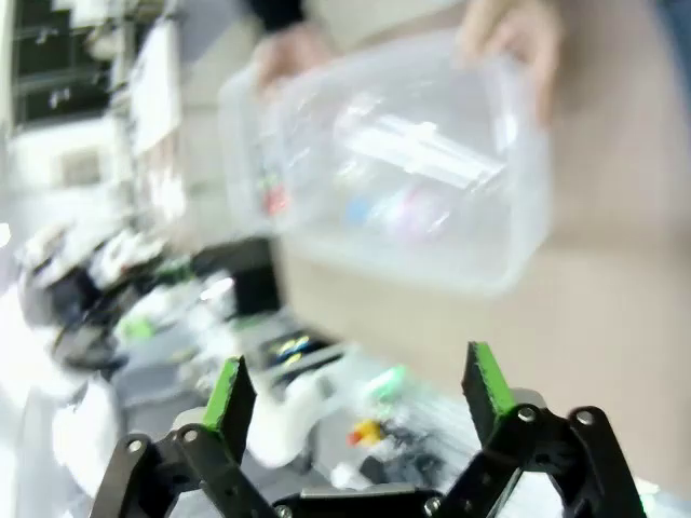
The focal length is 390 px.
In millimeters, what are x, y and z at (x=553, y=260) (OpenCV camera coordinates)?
(242, -8, 415)

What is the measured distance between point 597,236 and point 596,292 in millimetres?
64

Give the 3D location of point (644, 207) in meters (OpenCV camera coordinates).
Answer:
(0.299, -0.060, 0.310)

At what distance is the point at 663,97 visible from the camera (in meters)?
0.259

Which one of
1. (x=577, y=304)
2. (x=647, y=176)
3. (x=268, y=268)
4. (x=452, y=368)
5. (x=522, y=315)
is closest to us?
(x=647, y=176)

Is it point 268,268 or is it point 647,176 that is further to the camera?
point 268,268

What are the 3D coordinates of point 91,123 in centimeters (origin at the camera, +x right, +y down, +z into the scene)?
(-318.2, -179.6, 394.4)

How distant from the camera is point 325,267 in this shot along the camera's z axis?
843 millimetres

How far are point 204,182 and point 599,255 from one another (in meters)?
3.016

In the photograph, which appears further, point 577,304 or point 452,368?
point 452,368

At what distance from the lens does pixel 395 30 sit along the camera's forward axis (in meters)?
0.509

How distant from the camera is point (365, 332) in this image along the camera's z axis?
0.779 meters

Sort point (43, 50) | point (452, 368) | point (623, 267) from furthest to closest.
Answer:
point (43, 50)
point (452, 368)
point (623, 267)

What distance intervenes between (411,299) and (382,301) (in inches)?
3.00

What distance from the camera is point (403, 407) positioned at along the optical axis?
3.074 ft

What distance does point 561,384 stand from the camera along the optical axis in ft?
1.427

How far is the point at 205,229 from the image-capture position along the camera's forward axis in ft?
9.838

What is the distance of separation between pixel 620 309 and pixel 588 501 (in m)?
0.376

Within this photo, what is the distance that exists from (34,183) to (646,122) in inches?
214.97

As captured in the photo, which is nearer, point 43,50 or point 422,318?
point 422,318

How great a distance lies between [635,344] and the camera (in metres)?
0.344

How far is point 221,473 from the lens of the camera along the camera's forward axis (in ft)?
0.272

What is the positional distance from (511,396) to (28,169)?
213.87 inches
